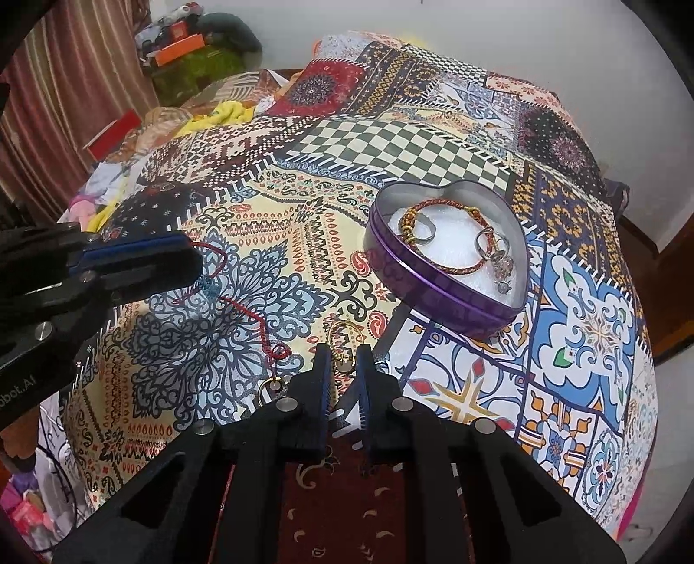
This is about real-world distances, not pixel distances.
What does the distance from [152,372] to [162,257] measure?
85mm

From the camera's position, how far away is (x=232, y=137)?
0.822ft

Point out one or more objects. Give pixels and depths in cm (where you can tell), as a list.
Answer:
- red string bracelet (263, 332)
- gold earring (345, 341): 13.0 cm
- purple heart-shaped tin (438, 300): 12.6 cm
- braided bracelet (447, 237)

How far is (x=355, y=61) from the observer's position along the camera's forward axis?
1.451ft

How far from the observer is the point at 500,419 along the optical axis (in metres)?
0.101

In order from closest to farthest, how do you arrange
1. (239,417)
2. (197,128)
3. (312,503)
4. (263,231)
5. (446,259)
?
1. (312,503)
2. (239,417)
3. (446,259)
4. (263,231)
5. (197,128)

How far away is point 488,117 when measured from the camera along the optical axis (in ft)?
1.348

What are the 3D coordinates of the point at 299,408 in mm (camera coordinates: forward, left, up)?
(76, 12, -37)

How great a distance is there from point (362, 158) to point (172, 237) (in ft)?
0.580

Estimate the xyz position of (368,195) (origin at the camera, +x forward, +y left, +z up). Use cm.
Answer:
(18.4, -2.2, 6.5)

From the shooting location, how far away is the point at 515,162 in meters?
0.221

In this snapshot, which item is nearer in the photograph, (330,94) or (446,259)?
(446,259)

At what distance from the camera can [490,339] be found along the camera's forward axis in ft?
0.442

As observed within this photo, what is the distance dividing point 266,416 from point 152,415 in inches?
3.54

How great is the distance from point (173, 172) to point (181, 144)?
8.1 cm

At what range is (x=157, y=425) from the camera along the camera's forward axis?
0.101m

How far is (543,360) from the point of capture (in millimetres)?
125
